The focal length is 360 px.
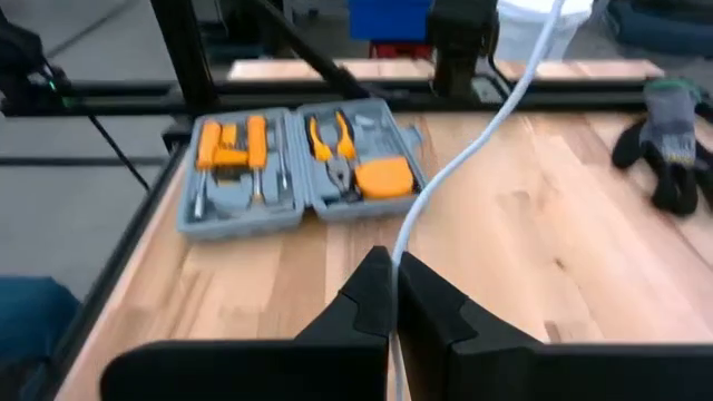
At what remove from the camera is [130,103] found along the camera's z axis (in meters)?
0.508

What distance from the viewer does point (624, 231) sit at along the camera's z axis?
0.357m

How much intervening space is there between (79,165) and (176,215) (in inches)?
63.26

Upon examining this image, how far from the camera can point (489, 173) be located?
42.0 cm

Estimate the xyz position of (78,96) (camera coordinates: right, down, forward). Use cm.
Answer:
(-40.8, -15.5, 52.1)

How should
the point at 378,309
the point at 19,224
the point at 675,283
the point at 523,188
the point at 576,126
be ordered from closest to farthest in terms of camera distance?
the point at 378,309
the point at 675,283
the point at 523,188
the point at 576,126
the point at 19,224

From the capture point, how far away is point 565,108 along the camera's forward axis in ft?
1.693

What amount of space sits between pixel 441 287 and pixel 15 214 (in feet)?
6.095

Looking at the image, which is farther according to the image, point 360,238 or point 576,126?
point 576,126

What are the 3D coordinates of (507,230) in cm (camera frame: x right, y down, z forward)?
(14.9, 2.7, 35.8)

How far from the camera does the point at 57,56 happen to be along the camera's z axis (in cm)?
237.2

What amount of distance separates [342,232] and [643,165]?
37.7 centimetres

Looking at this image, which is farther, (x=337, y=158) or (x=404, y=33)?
(x=404, y=33)

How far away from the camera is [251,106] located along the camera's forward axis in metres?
0.500

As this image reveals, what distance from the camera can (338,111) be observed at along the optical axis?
469mm

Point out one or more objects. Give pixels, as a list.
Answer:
- cord (471,149)

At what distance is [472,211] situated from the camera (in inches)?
14.82

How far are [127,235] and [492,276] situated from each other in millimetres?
348
